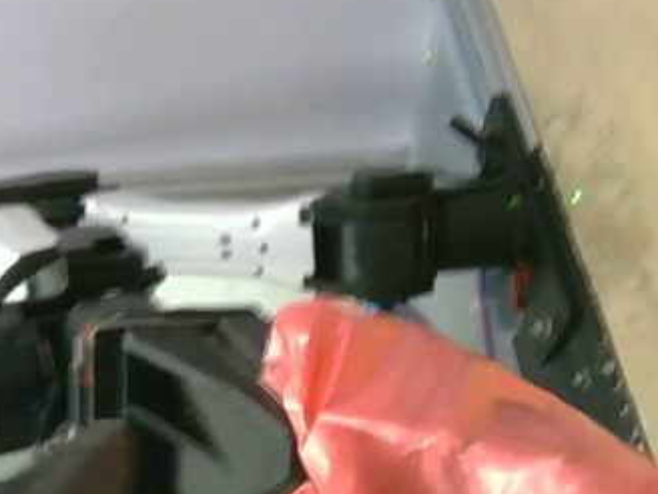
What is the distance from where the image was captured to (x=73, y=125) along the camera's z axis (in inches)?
33.46

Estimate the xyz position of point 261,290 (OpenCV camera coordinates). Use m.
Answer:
(-0.049, 0.032, 0.573)

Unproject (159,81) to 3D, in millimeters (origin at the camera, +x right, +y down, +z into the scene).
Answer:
(-173, -166, 815)

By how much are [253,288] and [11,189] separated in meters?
0.194

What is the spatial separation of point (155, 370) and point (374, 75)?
0.656 metres

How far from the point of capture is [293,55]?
0.812 meters

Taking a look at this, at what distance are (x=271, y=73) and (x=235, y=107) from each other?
0.060 metres

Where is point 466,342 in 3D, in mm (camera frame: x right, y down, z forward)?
(124, 87, 719)

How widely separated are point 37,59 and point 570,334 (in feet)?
1.861

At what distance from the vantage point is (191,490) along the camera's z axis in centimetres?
21.7

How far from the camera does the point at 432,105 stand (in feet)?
2.712

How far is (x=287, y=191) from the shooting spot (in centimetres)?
92.6

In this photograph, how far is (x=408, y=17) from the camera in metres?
0.790

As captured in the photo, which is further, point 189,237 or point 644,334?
point 189,237

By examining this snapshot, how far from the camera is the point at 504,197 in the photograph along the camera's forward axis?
555mm

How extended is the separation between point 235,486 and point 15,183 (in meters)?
0.457

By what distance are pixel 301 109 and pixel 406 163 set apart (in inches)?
5.79

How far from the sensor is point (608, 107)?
0.456m

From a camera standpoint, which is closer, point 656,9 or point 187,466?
point 187,466

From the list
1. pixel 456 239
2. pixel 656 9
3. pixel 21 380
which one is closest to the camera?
pixel 21 380

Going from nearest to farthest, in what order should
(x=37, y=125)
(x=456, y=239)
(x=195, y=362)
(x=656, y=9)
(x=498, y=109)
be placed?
(x=195, y=362) < (x=656, y=9) < (x=456, y=239) < (x=498, y=109) < (x=37, y=125)

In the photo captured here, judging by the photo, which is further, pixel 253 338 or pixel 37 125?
pixel 37 125

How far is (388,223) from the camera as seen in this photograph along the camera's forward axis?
51.6cm
